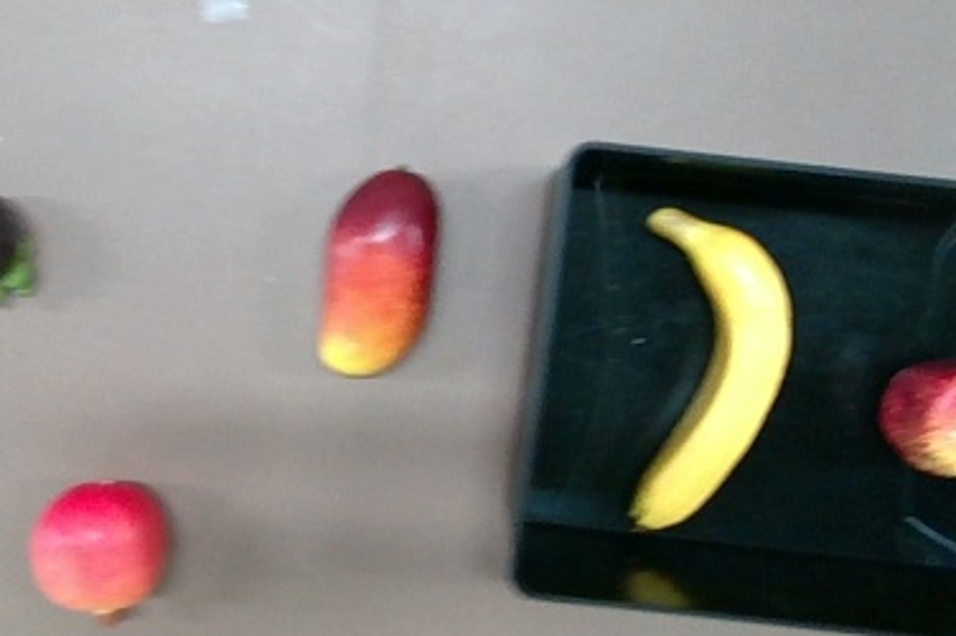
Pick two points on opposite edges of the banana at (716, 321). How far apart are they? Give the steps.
True span ≈ 16.1 cm
Endpoints: (707, 500), (722, 224)
Span in the image = √((722 - 707)² + (500 - 224)²) = 276 px
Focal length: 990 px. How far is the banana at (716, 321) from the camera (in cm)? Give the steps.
Distance from the camera = focal length × true span / span in the image = 990 × 16.1 / 276 = 57.8 cm
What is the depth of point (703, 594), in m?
0.55
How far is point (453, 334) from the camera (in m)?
0.61
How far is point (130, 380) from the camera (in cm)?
61.7
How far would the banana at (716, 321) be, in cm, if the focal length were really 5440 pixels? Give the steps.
Distance from the camera = focal length × true span / span in the image = 5440 × 16.1 / 276 = 317.3 cm
